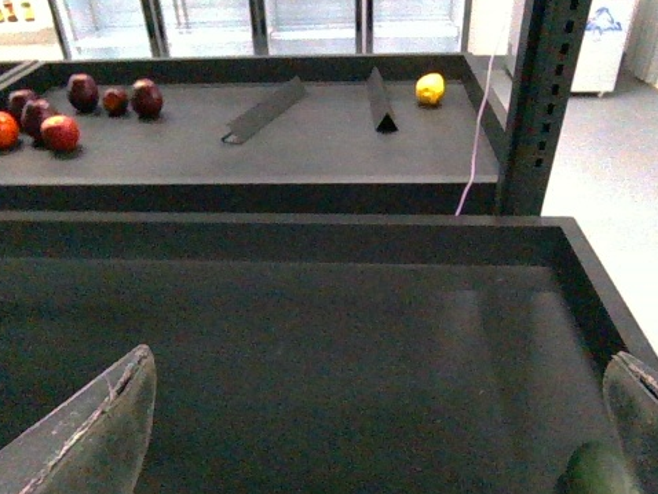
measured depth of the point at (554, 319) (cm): 68.6
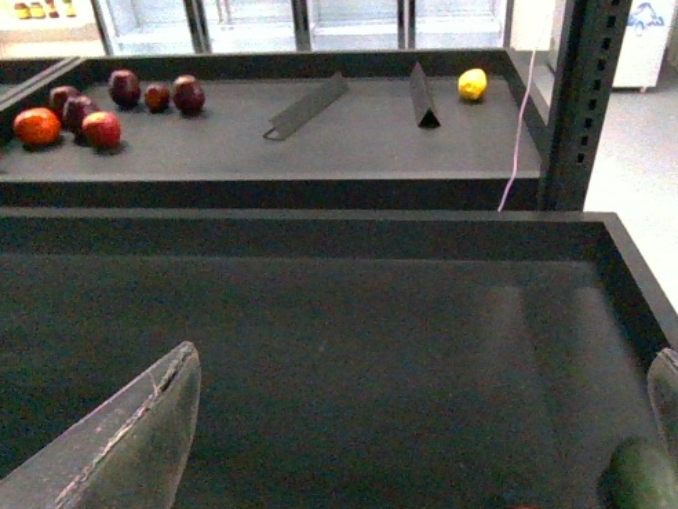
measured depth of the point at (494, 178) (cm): 82.1
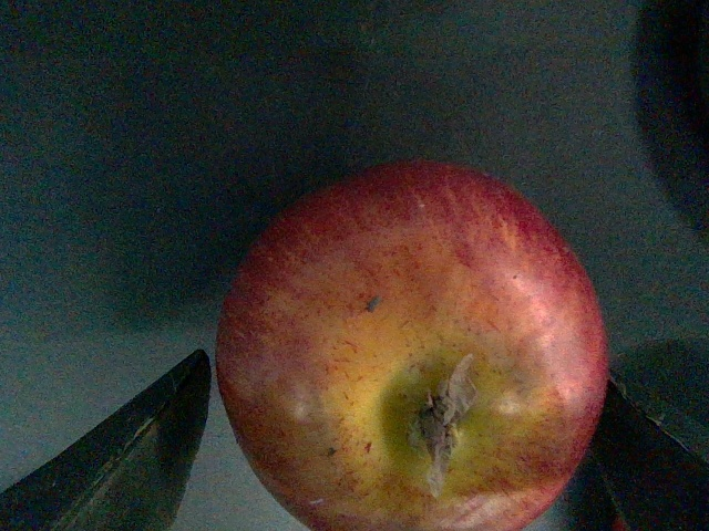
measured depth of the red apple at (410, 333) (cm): 6.5
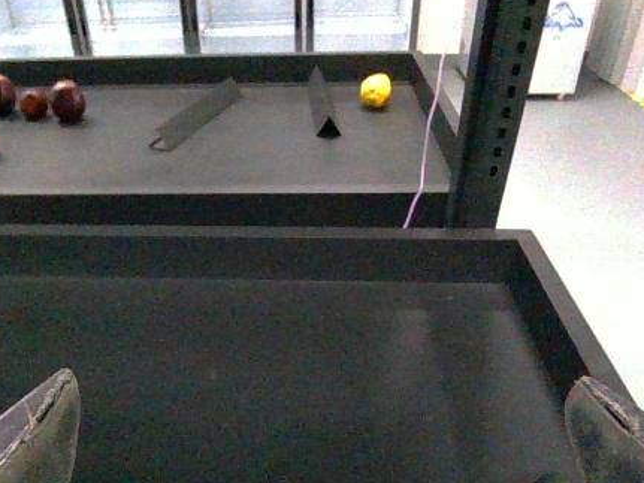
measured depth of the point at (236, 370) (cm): 65.1
